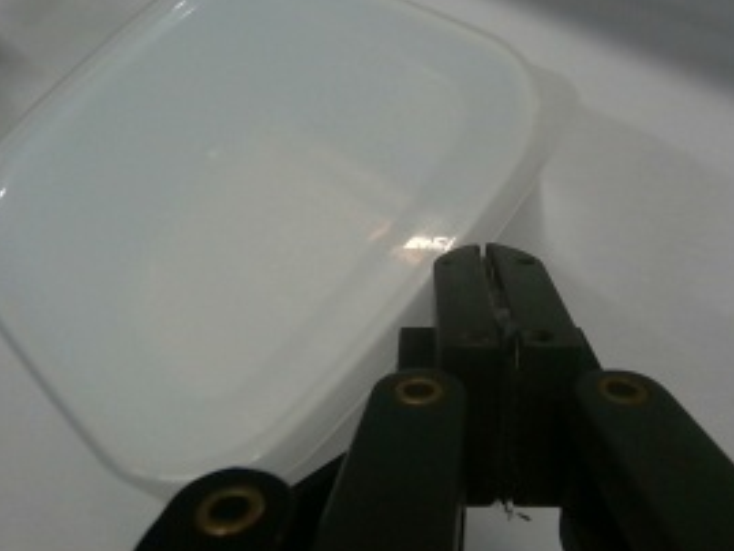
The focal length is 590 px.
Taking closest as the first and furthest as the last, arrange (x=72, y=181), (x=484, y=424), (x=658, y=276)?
(x=484, y=424), (x=658, y=276), (x=72, y=181)

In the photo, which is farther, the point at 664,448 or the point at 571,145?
the point at 571,145

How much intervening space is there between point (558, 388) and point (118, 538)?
0.148 metres

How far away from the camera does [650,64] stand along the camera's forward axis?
18.5cm

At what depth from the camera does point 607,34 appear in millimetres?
197

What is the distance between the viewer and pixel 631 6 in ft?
0.651

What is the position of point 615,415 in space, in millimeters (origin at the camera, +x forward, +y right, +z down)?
(66, 29, 16)

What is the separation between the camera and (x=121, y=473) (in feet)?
0.592

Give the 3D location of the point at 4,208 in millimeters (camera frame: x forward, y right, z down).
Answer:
(251, -143, -27)

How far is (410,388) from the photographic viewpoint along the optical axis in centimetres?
7.6

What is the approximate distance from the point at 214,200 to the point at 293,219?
34 mm

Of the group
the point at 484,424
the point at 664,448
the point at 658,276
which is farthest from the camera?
the point at 658,276

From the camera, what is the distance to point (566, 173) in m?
0.178

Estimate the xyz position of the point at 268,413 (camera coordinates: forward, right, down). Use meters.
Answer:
(0.175, -0.028, 0.040)

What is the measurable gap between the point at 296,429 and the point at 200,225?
8.6cm

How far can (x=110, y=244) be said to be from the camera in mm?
226

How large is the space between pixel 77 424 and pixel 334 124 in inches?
5.10

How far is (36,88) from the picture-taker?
29.0 centimetres

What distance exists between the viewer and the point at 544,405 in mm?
78

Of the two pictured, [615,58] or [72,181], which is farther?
[72,181]

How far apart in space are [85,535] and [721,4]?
26.0 cm

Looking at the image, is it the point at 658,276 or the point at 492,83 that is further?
the point at 492,83

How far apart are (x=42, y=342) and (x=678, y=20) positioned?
9.53 inches
